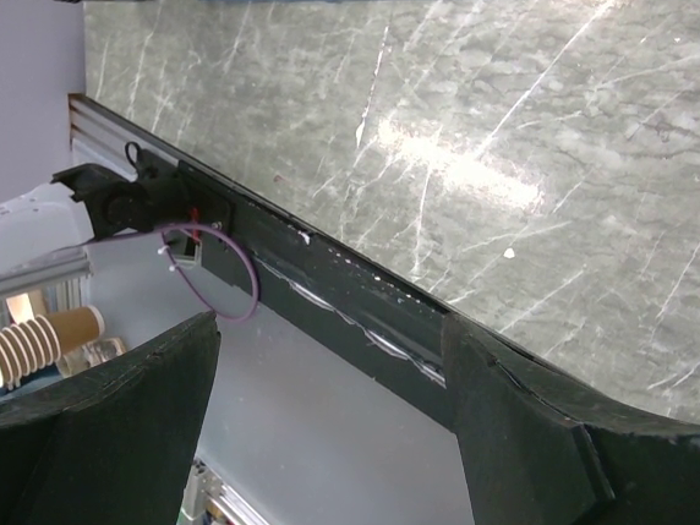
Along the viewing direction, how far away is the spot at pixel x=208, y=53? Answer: The camera's distance to the spot at pixel x=208, y=53 comes out to 55.3 cm.
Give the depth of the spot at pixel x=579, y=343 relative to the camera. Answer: The spot at pixel x=579, y=343 lies at roughly 39.1 cm from the camera.
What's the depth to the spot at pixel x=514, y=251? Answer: The depth at the spot at pixel x=514, y=251 is 40.4 cm.
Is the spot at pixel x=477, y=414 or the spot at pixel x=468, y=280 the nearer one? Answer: In the comparison between the spot at pixel x=477, y=414 and the spot at pixel x=468, y=280, the closer to the camera is the spot at pixel x=477, y=414.
